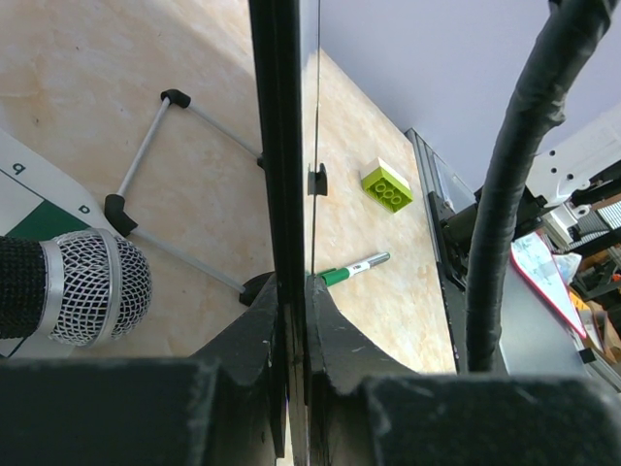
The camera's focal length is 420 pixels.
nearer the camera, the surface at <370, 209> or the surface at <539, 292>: the surface at <370, 209>
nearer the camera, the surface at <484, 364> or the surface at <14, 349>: the surface at <484, 364>
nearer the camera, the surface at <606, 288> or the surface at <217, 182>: the surface at <217, 182>
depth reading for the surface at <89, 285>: 159 millimeters
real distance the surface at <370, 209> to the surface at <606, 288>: 5173 millimeters
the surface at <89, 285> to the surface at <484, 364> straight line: 140 millimeters
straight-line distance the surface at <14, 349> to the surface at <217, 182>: 189 millimeters
